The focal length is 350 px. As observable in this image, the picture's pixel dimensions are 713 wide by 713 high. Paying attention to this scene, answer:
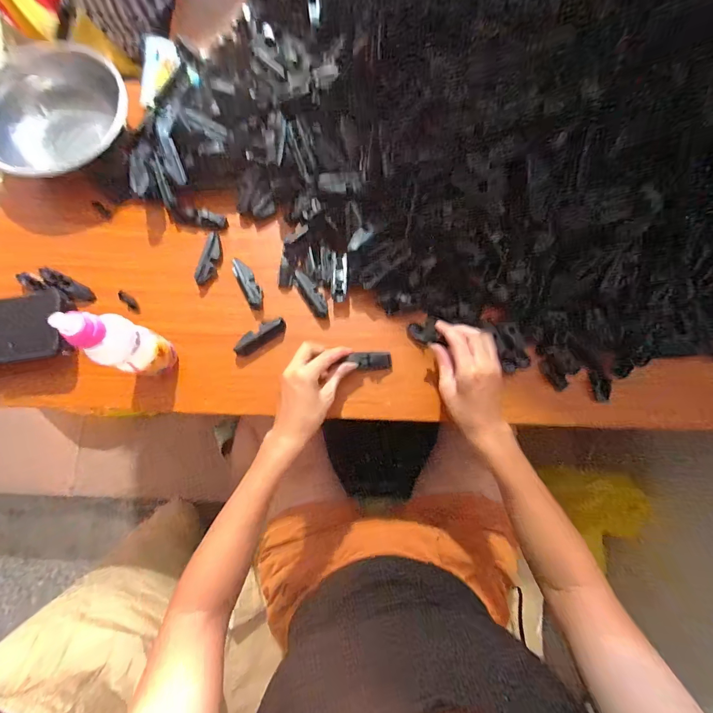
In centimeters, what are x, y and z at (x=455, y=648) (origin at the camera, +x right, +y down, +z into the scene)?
(12.8, 37.9, 45.9)

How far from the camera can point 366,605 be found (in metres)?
0.501

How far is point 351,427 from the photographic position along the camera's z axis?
0.710 meters

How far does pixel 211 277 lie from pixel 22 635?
0.588 m

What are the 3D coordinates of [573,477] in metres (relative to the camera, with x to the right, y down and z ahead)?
(0.522, 0.293, 0.853)

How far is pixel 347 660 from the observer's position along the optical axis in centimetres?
46.8

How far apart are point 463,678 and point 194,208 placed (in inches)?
27.79

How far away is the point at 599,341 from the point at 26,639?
0.882 m

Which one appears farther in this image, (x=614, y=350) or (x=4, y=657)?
(x=4, y=657)

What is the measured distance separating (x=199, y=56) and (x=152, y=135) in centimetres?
15.6

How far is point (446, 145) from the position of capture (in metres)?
0.410

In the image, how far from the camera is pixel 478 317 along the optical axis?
451 mm

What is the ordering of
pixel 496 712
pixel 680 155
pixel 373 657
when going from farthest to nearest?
pixel 373 657 > pixel 496 712 > pixel 680 155

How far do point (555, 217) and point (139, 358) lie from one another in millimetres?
496

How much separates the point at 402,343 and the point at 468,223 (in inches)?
6.55

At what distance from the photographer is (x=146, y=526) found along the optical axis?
0.872 metres

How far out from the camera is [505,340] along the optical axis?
450mm

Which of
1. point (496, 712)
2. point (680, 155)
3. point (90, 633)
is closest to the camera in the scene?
point (680, 155)

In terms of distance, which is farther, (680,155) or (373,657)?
(373,657)

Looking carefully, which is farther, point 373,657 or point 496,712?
point 373,657

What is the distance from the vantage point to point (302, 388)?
39.5 centimetres

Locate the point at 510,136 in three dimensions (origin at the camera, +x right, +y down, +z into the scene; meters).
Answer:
(0.172, -0.245, 0.394)

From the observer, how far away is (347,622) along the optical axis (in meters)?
0.492
